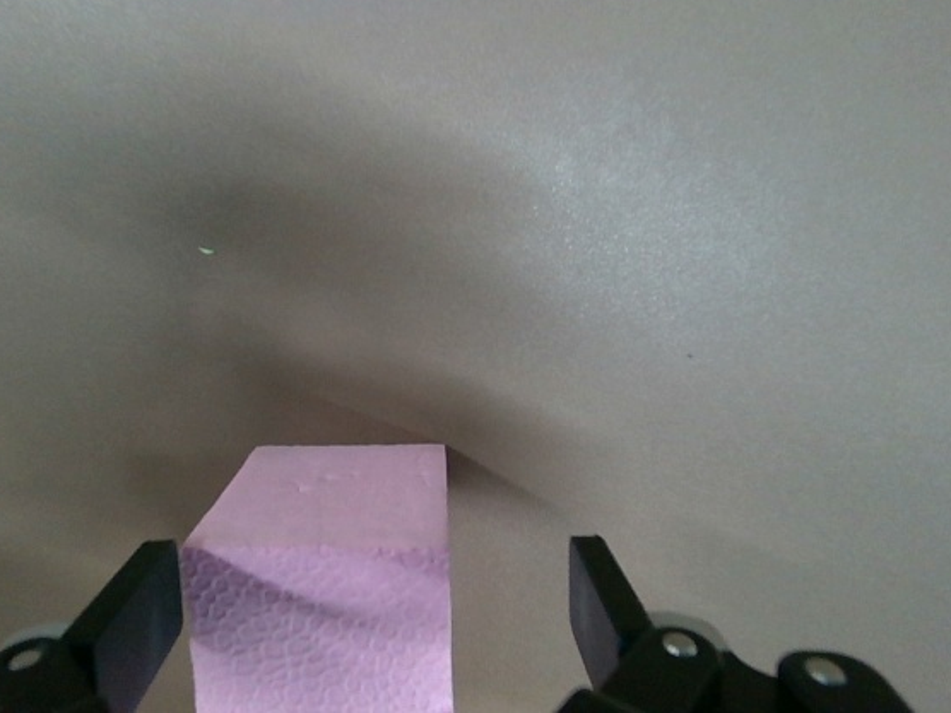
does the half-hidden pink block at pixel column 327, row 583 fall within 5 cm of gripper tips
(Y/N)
Y
